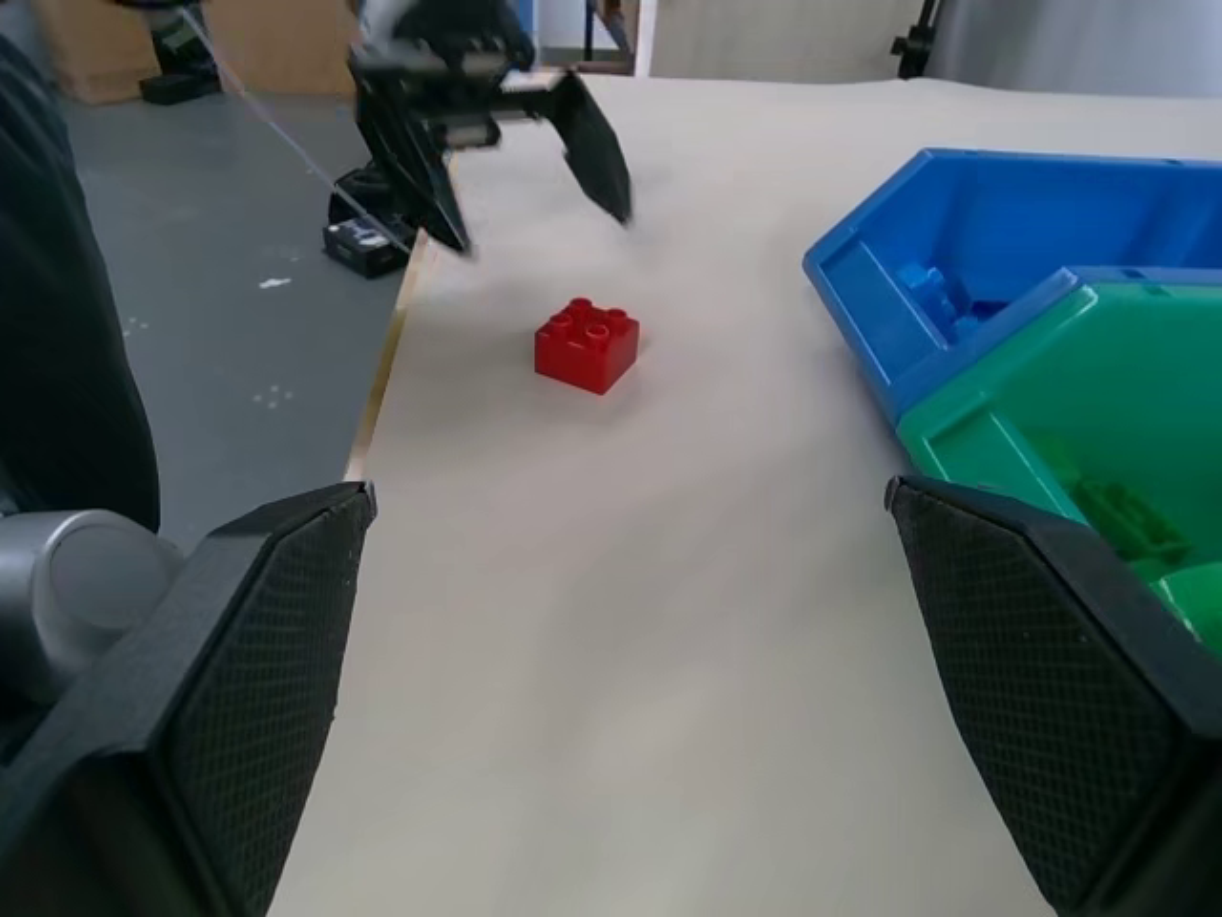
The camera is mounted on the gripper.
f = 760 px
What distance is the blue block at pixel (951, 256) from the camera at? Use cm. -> 32.5 centimeters
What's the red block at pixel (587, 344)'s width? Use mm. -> 41 millimeters
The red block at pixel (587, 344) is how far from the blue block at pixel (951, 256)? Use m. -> 0.167 meters
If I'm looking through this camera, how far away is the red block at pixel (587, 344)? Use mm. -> 289 millimeters
